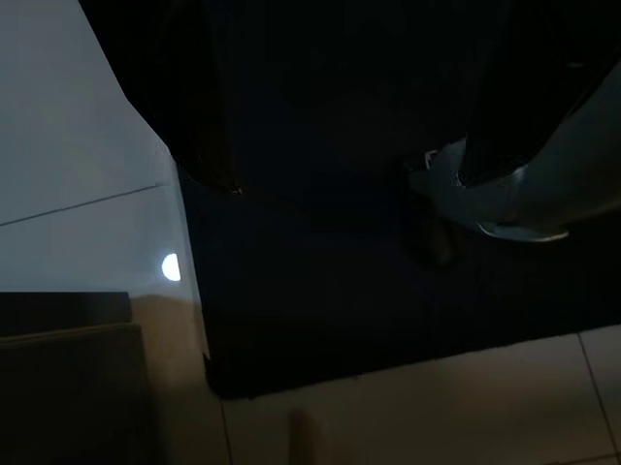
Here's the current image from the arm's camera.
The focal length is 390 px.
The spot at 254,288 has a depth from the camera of 60.4 cm.
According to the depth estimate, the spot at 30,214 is 63.1 cm from the camera.
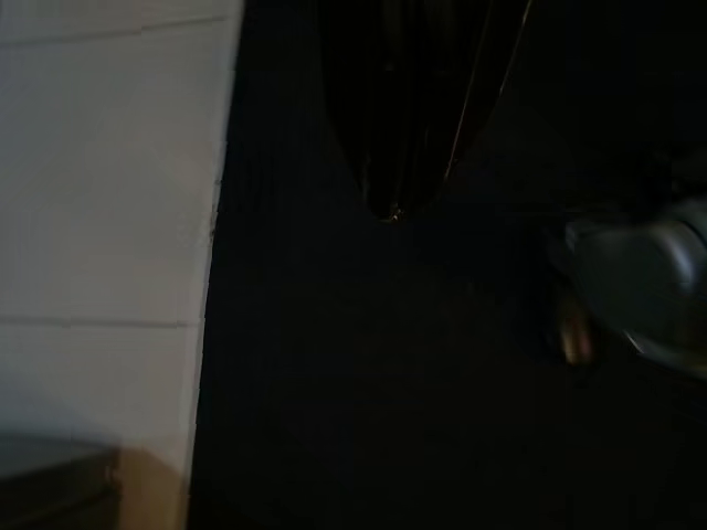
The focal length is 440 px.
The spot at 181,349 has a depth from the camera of 65.7 cm.
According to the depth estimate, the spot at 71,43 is 85.5 cm from the camera.
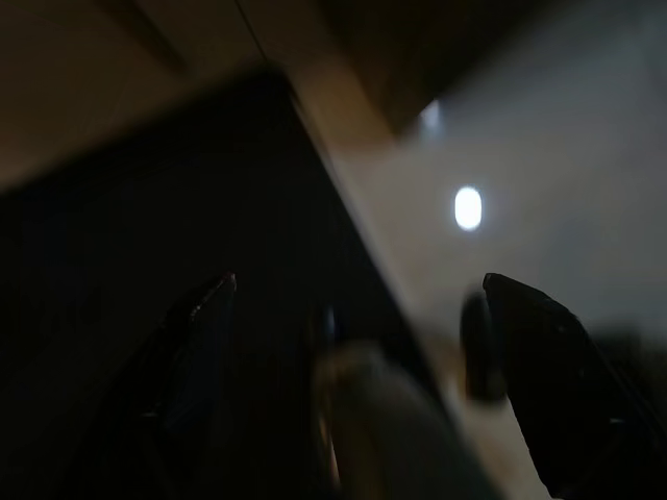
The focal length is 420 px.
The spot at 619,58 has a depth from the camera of 84.8 cm.
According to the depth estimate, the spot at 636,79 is 85.1 cm from the camera.
